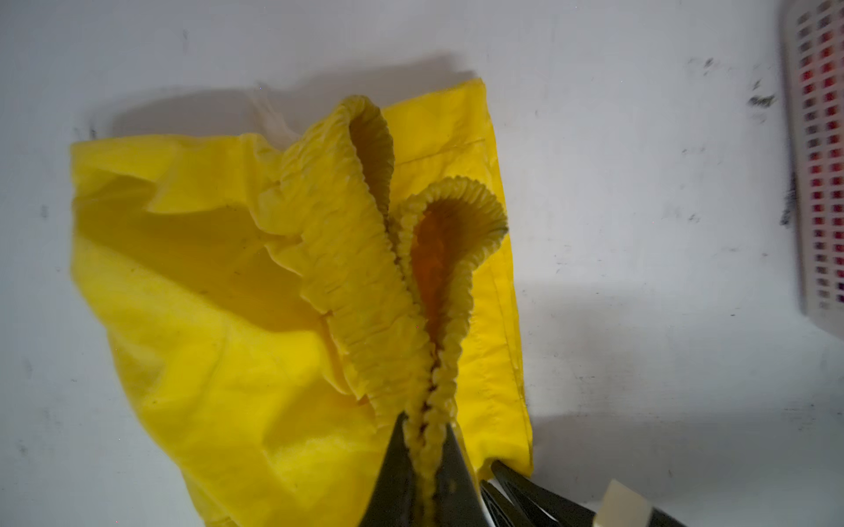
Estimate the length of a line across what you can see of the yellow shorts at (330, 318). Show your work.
Physical size ≈ 28.4 cm
Opposite edges: (111, 348), (515, 294)
Size in pixels = √((515 - 111)² + (348 - 294)²) = 408 px
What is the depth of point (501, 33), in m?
0.231
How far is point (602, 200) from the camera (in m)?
0.253
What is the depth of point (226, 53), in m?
0.210
